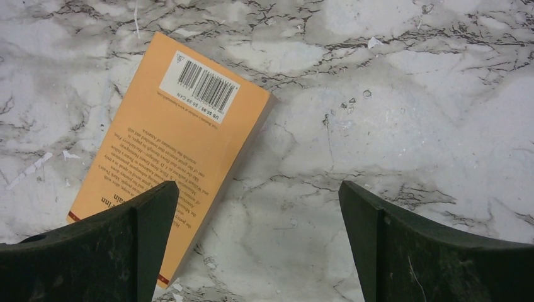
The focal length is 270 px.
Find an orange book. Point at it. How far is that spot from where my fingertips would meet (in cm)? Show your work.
Where the fingertips would meet: pixel (256, 186), depth ≈ 14.9 cm
Orange book: pixel (193, 110), depth ≈ 20.2 cm
Ahead = object depth − fingertip depth = 20.2 − 14.9 = 5.3 cm
Right of the fingertips ≈ -4.9 cm
Down from the fingertips ≈ -5.0 cm
Total distance = √(ahead² + right² + down²) = √(5.3² + (-4.9)² + (-5.0)²) = 8.8 cm
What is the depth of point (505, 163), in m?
0.190
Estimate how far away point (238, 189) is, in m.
0.222
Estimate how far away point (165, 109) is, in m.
0.206
